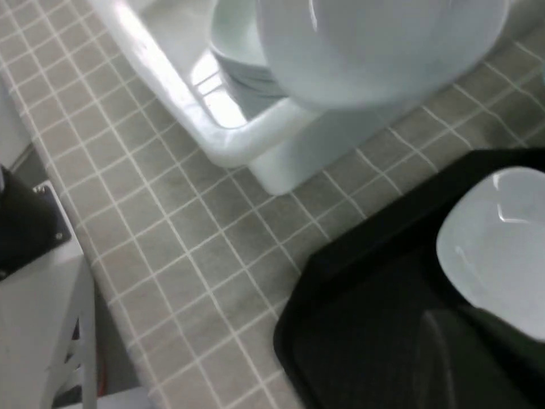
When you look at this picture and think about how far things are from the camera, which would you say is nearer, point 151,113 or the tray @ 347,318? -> tray @ 347,318
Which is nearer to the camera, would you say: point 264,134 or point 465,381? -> point 465,381
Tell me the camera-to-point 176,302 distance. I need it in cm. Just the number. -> 47.6
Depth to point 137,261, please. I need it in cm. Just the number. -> 50.4
